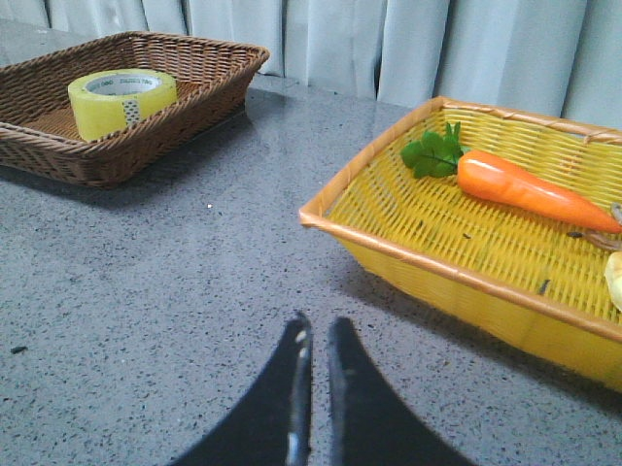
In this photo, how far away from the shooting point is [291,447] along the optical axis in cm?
6.5

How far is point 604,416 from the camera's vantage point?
275mm

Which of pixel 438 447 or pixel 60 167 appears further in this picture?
pixel 60 167

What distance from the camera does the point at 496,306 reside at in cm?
27.3

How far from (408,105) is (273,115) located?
0.196 m

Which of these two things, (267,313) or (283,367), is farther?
(267,313)

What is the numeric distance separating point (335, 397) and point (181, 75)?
0.684 meters

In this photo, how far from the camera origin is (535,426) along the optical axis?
10.56 inches

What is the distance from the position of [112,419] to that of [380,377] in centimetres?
23.0

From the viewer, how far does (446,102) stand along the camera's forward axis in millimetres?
512

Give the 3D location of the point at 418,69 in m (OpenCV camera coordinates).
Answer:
(0.140, -0.208, 0.647)

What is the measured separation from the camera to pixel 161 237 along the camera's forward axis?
0.400 meters

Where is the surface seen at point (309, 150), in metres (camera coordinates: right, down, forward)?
(-0.006, -0.083, 0.546)

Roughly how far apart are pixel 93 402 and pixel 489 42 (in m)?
0.574

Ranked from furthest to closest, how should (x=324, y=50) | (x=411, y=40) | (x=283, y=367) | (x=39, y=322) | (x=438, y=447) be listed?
(x=324, y=50)
(x=411, y=40)
(x=39, y=322)
(x=283, y=367)
(x=438, y=447)

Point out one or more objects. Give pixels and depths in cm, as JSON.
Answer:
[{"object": "yellow basket", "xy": [437, 277], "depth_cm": 28.3}]

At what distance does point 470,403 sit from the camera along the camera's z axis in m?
0.279

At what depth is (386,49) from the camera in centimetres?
64.7
